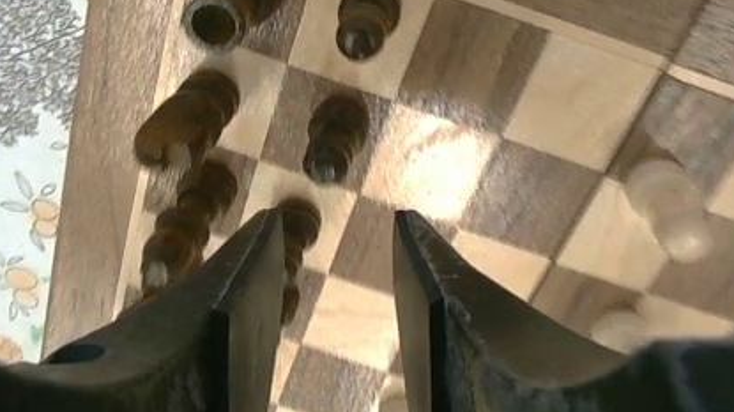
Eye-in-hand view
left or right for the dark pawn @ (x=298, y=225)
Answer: left
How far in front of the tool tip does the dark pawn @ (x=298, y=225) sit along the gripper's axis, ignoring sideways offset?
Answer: 1.0 in
